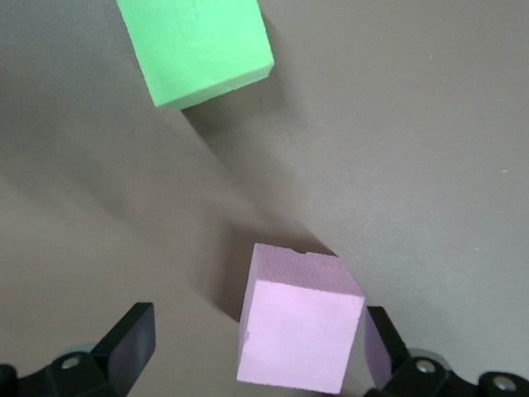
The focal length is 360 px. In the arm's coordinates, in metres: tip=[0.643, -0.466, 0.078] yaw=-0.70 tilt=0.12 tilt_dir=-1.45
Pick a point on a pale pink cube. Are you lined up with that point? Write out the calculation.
Pale pink cube: pixel (303, 303)
Going straight down, the gripper lands at: (258, 301)
Offset right in the picture ≈ 0.023 m
Offset up in the picture ≈ -0.003 m
Picture right, in the arm's axes = (cos(yaw), sin(yaw)) = (cos(-0.70), sin(-0.70)) = (0.765, -0.644)
Picture up, in the arm's axes = (-sin(yaw), cos(yaw)) = (0.644, 0.765)
Move = offset right · picture right + offset up · picture up = 0.023 · (0.765, -0.644) + (-0.003) · (0.644, 0.765) = (0.016, -0.017) m
Target = tip + move = (0.643, -0.466) + (0.016, -0.017) = (0.659, -0.483) m
Length of the move = √(0.016² + (-0.017)²) = 0.023 m
Lined up (within 0.02 m)? 0.023 ≥ 0.02, so no
